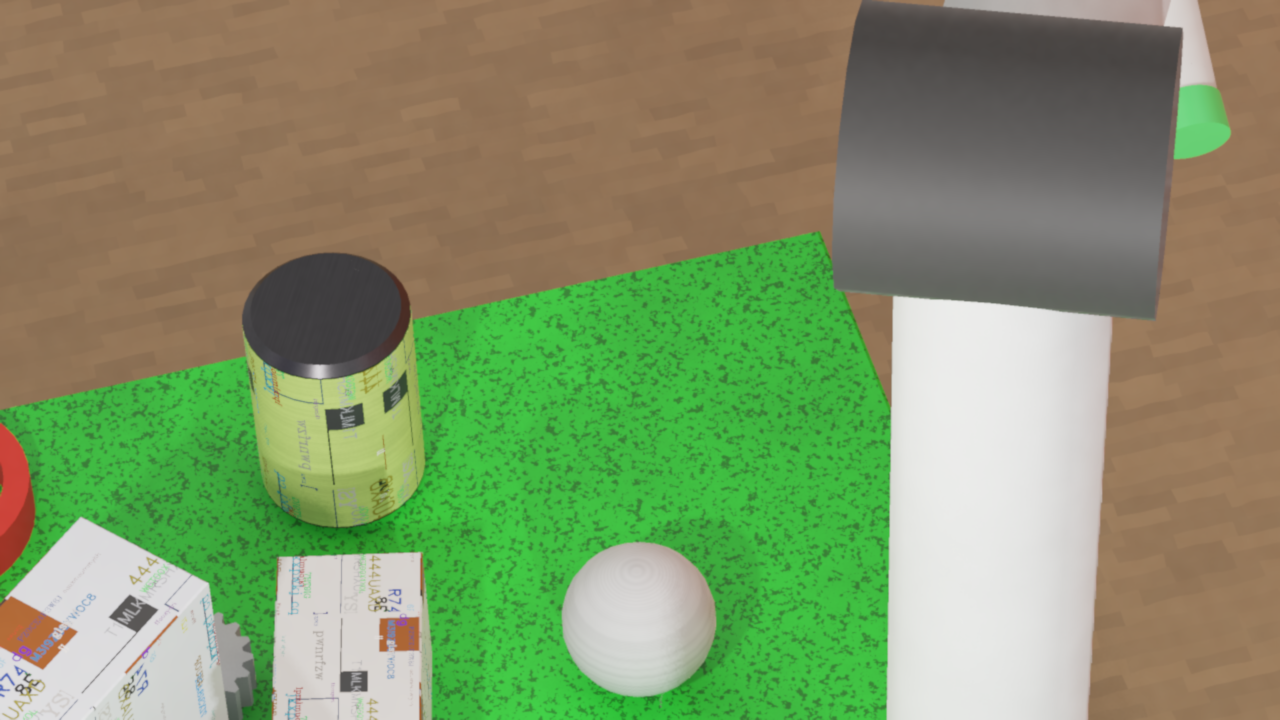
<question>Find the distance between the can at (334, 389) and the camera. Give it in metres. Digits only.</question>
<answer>2.22</answer>
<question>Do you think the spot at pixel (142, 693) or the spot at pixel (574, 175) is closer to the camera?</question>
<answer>spot at pixel (142, 693)</answer>
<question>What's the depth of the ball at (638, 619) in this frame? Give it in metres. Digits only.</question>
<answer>2.18</answer>
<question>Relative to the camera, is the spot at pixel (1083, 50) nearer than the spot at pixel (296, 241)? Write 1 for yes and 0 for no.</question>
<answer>1</answer>
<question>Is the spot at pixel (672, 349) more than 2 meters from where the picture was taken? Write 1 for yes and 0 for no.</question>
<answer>1</answer>
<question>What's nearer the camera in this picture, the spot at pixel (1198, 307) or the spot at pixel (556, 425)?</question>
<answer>spot at pixel (556, 425)</answer>
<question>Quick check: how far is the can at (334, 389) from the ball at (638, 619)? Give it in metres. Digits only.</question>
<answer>0.17</answer>
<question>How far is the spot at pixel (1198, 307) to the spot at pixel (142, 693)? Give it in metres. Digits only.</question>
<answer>1.32</answer>
